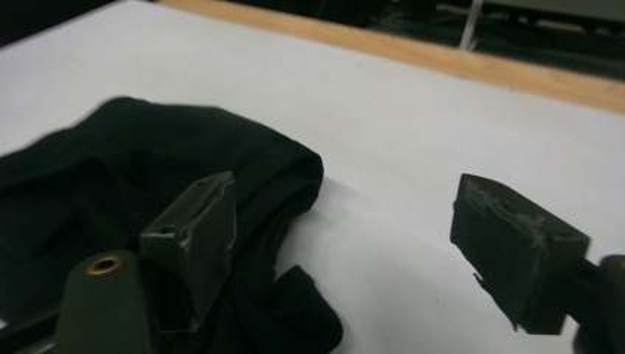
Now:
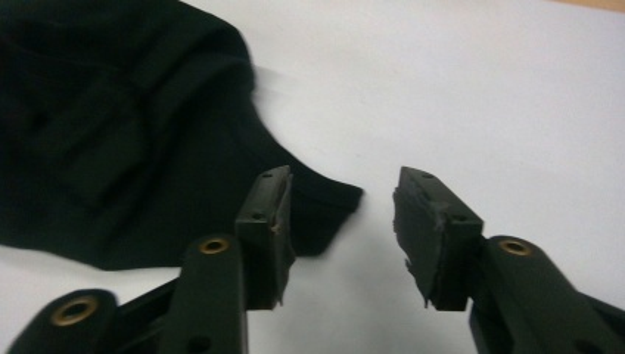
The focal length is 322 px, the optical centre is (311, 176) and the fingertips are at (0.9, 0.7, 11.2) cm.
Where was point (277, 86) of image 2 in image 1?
[348, 204]
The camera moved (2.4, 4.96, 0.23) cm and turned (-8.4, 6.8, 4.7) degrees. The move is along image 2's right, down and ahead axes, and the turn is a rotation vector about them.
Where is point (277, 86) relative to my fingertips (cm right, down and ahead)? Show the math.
Same point in image 1: (348, 204)
Lens distortion: small
With the camera's turn undone = (348, 204) rotated by (8.4, -6.8, -4.7) degrees = (310, 155)
Shift in y = 155 - 86 = 69 px
Pixels from centre = 155 - 176 = -21 px
Depth = (focal length · move down - pixels from centre · move ahead) / shift = (322 · 4.96 - (-21) · 0.23) / 69 = (1597.12 - (-4.83)) / 69 = 1601.95 / 69 = 23.2 cm
Right of the camera = (x - centre x) · depth / focal length = (277 - 311) · 23.2 / 322 = -2.4 cm
Down from the camera = (y - centre y) · depth / focal length = (86 - 176) · 23.2 / 322 = -6.5 cm
Offset = (right, down, depth) - fingertips = (-2.4, -6.5, 23.2) - (0.9, 0.7, 11.2) = (-3.3, -7.2, 12.0) cm
Between the fingers? no
